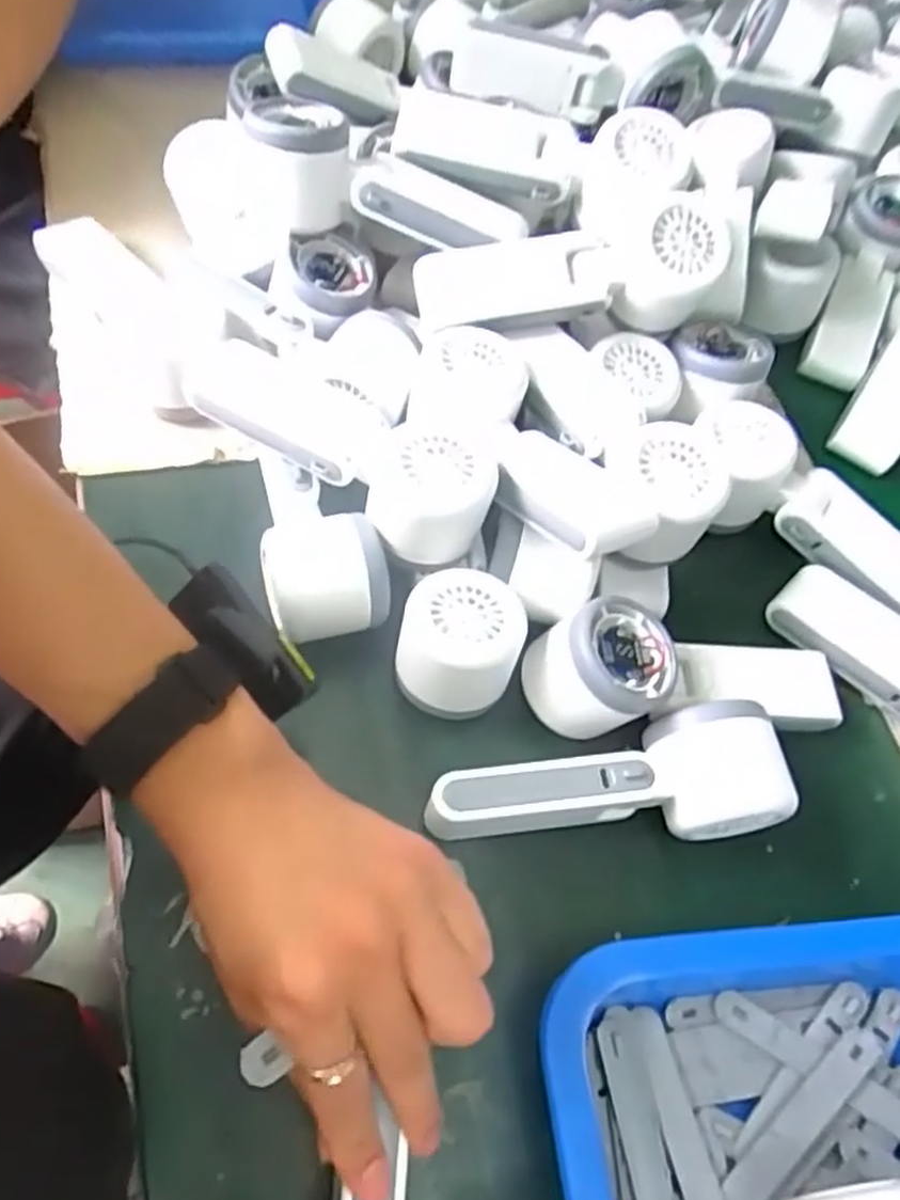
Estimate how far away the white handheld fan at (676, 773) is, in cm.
37.8
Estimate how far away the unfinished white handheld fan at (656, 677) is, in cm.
40.1
